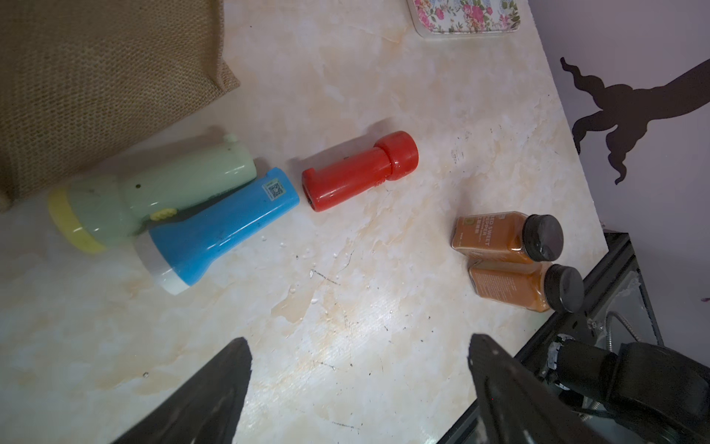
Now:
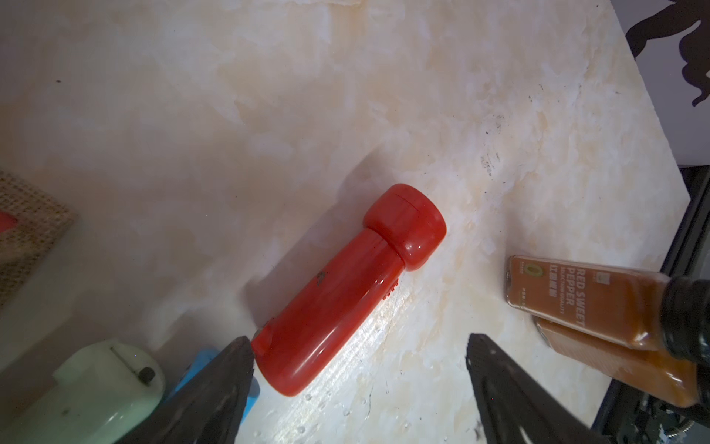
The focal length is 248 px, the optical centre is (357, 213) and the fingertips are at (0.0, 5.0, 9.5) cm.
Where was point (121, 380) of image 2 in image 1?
[249, 151]
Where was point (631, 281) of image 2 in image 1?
[514, 215]
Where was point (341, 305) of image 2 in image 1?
[353, 173]
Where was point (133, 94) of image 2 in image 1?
[279, 44]
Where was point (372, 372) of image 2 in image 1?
[356, 241]
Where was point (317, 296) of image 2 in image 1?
[341, 165]
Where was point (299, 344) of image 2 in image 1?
[327, 181]
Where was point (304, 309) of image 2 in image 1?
[333, 168]
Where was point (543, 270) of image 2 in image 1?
[474, 219]
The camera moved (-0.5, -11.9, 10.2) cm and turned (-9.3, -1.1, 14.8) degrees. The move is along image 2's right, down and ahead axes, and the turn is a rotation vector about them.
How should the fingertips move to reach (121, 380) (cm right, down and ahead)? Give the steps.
In image 1: (249, 151)
Lens distortion: small, but non-square pixels can throw off triangulation
Depth ≈ 9.8 cm
Right of the camera ≈ -9.4 cm
Down from the camera ≈ 6.2 cm
Offset = (right, down, depth) − fingertips = (-9.4, 6.2, 9.8) − (0.0, 5.0, 9.5) = (-9.4, 1.2, 0.3) cm
Would closing now pinch that exact spot? no
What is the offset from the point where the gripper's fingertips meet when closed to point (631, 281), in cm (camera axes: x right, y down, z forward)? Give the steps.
In image 1: (514, 215)
Lens distortion: small
With the camera's turn undone = (514, 215) rotated by (9.3, 1.1, -14.8) degrees = (515, 132)
Shift in y = 132 − 281 = -149 px
Pixels from centre = 132 − 213 = -81 px
Depth = (focal length × move down − pixels from centre × move ahead) ÷ shift = (248 × (-11.9) − (-81) × 10.2) ÷ (-149) = (-2951.2 − (-826.2)) ÷ (-149) = -2125 ÷ (-149) = 14.3 cm
Right of the camera ≈ 15.8 cm
Down from the camera ≈ 3.7 cm
Offset = (right, down, depth) − fingertips = (15.8, 3.7, 14.3) − (0.0, 5.0, 9.5) = (15.8, -1.3, 4.8) cm
Would closing now pinch that exact spot? no
